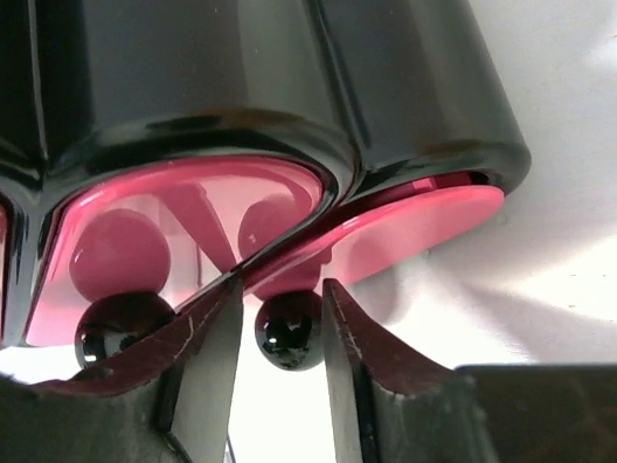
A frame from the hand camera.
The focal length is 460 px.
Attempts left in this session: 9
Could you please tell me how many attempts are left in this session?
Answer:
There are 9 attempts left in this session.
The small black ball knob at x=291, y=327 is how far from the camera in mm? Answer in JSON.
Answer:
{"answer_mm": 156}
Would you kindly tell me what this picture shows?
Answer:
A gripper's two dark fingers are close to a shiny black unit with rounded pink fronts and black ball knobs, one of the fronts sitting slightly open, on a pale surface.
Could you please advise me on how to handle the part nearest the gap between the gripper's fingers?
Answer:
Hold the round knob gently but firmly, and pull or push it slowly so that it doesn't slip.
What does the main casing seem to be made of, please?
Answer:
Smooth, hard plastic
What's the depth to the point at x=415, y=229 in mm? Answer in JSON.
Answer:
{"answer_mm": 127}
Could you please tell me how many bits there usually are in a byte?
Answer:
A byte usually has eight bits.
